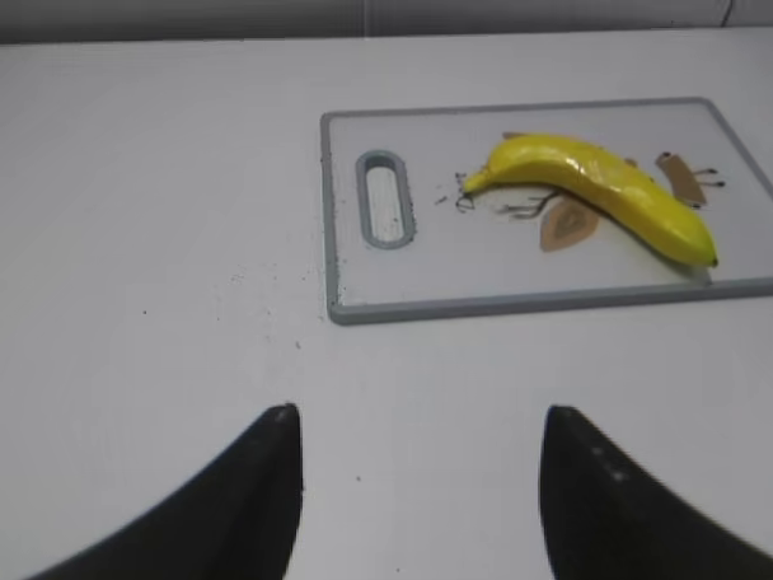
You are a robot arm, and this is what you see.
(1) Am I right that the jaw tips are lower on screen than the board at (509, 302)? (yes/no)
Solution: Yes.
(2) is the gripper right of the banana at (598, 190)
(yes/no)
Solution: No.
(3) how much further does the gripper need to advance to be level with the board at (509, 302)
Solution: About 29.6 centimetres.
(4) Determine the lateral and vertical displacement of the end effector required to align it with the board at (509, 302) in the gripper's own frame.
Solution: 6.4 centimetres right; 8.7 centimetres down.
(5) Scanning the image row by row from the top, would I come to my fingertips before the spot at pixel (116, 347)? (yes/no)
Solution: No.
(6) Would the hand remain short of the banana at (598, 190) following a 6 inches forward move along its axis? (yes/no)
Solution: Yes.
